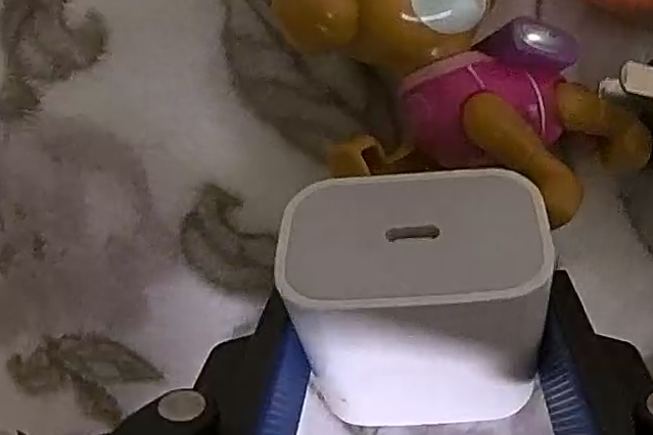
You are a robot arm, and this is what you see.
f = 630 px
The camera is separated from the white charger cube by three inches.
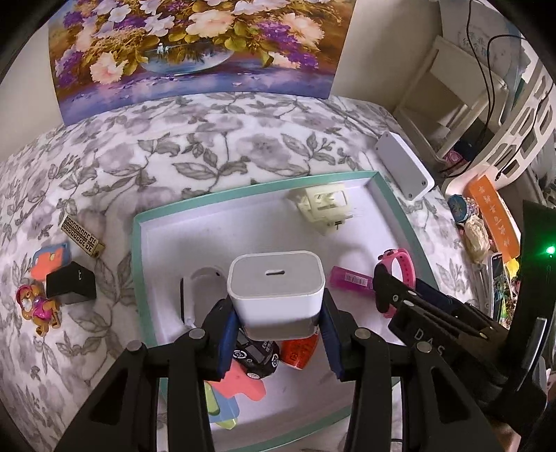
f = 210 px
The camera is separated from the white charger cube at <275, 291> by three inches.
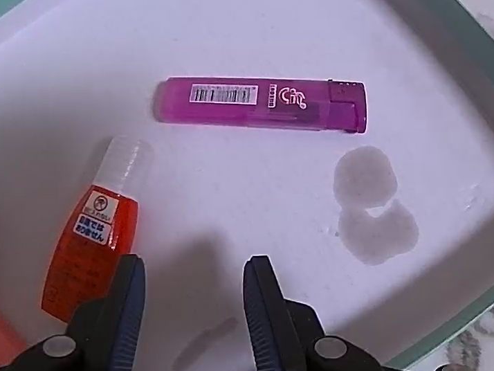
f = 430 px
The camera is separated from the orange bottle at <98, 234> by six inches.
